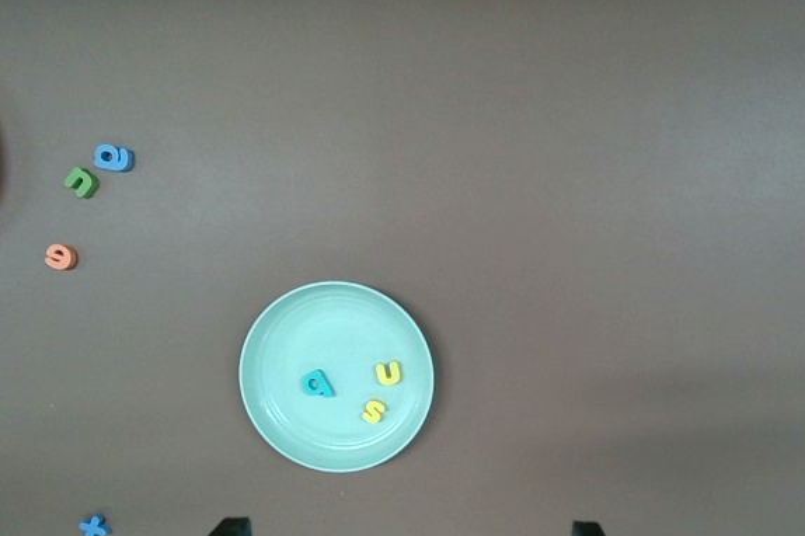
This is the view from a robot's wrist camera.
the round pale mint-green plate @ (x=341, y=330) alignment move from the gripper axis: 100 mm left, then 19 mm up
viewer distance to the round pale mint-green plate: 564 mm
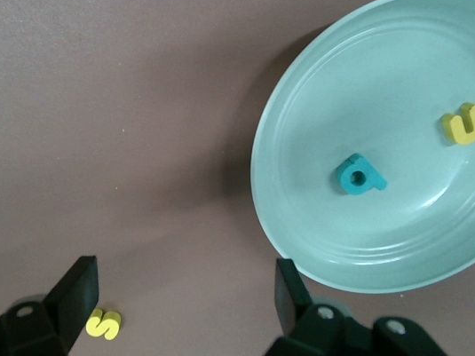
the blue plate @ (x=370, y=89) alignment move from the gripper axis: 112 mm right, then 88 mm up
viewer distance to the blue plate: 216 mm
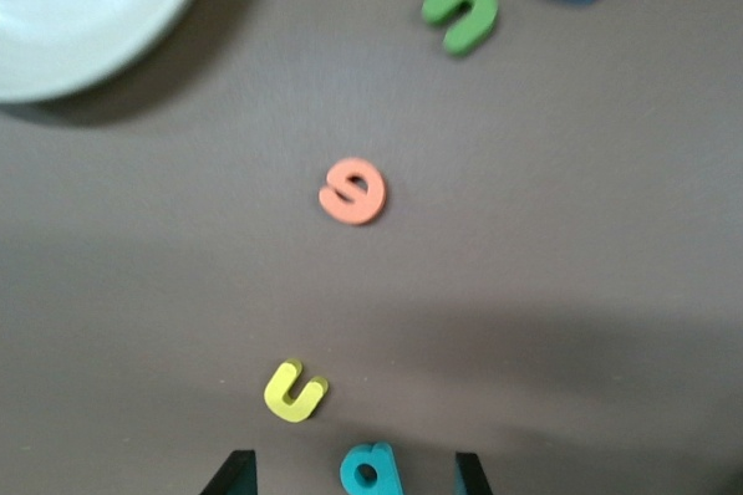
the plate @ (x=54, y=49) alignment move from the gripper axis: 132 mm left, then 162 mm up
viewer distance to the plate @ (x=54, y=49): 204 mm
